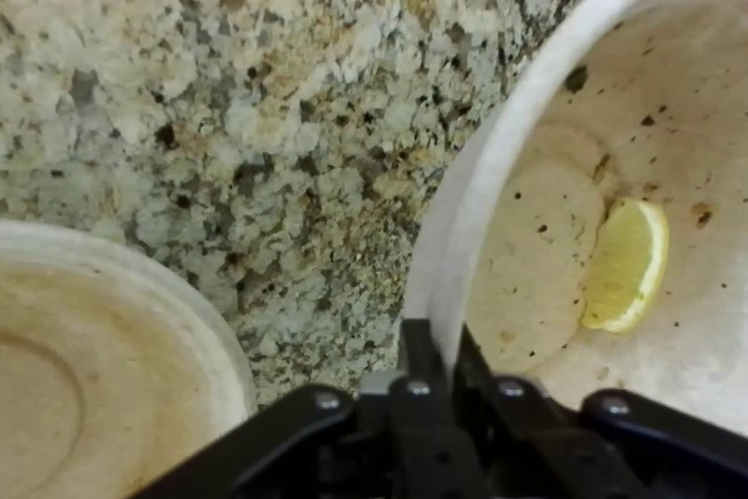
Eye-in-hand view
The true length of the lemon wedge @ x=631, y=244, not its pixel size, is 0.052 meters.
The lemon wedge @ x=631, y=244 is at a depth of 0.247 meters.
